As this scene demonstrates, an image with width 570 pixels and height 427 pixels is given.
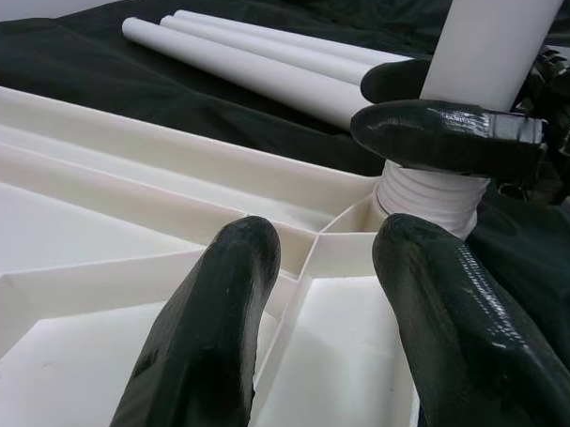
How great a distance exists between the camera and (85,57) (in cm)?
39.6

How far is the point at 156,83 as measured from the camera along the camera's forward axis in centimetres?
35.2

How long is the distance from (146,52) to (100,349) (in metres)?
0.338

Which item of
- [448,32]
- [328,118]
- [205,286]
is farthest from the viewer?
[328,118]

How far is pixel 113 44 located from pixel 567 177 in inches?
17.32

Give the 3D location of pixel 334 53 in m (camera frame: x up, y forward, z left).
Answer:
(0.151, 0.359, -0.048)

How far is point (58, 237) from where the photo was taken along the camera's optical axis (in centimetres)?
20.9

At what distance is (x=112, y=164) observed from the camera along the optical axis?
0.829 ft

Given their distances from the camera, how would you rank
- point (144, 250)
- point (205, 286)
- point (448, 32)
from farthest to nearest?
point (144, 250)
point (448, 32)
point (205, 286)

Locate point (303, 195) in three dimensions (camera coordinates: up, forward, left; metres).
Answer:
(0.011, 0.237, -0.012)

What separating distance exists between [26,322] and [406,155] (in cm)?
18.0

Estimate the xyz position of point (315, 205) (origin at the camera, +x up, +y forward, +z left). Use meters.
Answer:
(0.005, 0.237, -0.020)

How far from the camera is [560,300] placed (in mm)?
178

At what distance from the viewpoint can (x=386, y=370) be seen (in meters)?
0.158

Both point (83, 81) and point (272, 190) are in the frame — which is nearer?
point (272, 190)

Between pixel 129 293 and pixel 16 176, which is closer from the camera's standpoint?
pixel 129 293

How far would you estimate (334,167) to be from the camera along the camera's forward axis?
10.44 inches

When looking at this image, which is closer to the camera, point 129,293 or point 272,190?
point 129,293

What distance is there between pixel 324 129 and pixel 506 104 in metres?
0.159

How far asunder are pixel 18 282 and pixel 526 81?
0.754 ft

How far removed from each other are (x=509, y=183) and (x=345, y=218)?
0.078 meters

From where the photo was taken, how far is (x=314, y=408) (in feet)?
0.479

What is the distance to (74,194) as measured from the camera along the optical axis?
0.224 metres
